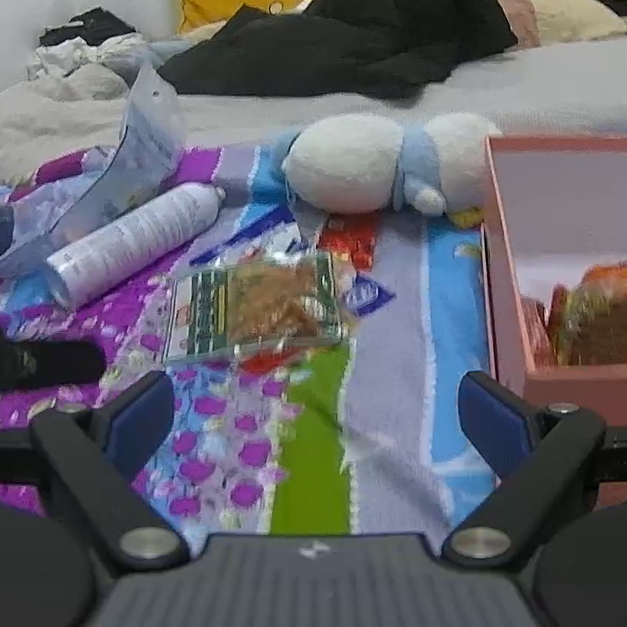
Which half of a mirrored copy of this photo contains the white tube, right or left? Right.
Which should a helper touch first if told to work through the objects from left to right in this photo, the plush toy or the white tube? The white tube.
